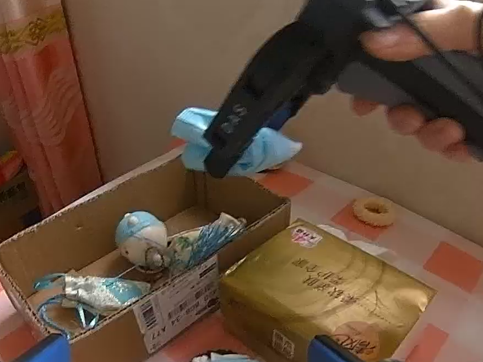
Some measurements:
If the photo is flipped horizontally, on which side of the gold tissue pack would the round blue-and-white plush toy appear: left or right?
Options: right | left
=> right
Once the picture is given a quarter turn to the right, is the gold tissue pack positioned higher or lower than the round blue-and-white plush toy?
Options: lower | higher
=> lower
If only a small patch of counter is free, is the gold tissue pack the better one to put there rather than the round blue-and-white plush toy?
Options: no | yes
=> no
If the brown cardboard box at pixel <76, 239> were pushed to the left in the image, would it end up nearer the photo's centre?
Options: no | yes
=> no
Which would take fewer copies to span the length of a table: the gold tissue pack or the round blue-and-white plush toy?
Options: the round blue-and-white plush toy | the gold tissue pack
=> the gold tissue pack
